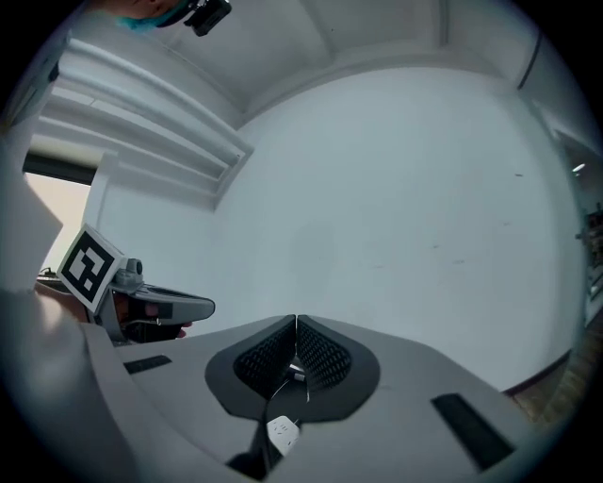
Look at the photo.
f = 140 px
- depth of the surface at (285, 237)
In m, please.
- I'd say 0.789 m.
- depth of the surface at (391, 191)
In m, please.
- I'd say 0.568 m.
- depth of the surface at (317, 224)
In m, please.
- I'd say 0.713 m.
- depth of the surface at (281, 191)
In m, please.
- I'd say 0.833 m.
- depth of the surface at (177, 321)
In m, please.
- I'd say 0.115 m.
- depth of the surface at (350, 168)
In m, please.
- I'd say 0.663 m.
